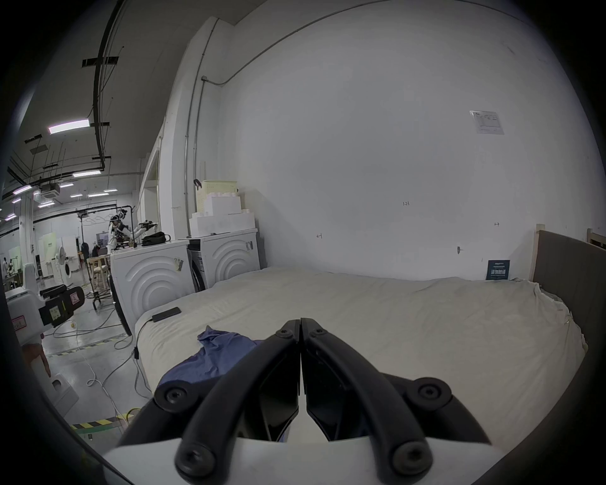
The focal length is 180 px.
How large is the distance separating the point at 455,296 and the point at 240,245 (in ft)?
5.039

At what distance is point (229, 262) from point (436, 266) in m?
1.501

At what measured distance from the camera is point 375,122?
3.181 feet

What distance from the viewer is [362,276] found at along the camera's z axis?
1114 mm

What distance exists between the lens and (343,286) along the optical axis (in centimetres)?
98.4

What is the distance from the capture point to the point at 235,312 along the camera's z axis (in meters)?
0.758

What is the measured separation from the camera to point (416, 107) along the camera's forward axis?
78.4 centimetres

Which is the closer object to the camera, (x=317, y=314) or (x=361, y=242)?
(x=317, y=314)

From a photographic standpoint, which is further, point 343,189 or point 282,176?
point 282,176

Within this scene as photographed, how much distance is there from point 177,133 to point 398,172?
2416 millimetres

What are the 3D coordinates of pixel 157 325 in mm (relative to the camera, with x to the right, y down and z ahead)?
(-696, 392, 605)

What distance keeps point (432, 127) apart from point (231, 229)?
1.679 m

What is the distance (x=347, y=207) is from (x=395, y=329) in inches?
34.56

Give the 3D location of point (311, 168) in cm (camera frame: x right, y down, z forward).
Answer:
(6.8, -57.9, 131.8)

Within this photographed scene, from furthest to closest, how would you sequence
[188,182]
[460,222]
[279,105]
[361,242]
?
[188,182]
[279,105]
[361,242]
[460,222]

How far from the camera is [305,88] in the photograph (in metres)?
1.193

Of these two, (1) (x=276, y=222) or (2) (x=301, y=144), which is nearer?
(2) (x=301, y=144)

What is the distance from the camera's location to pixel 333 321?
645 mm

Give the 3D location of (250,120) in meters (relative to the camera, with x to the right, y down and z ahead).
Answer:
(-0.580, -1.356, 1.627)

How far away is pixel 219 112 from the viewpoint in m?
1.974

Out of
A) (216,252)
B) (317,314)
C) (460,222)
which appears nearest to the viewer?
(317,314)

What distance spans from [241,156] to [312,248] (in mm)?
1318

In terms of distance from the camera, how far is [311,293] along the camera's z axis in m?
0.928
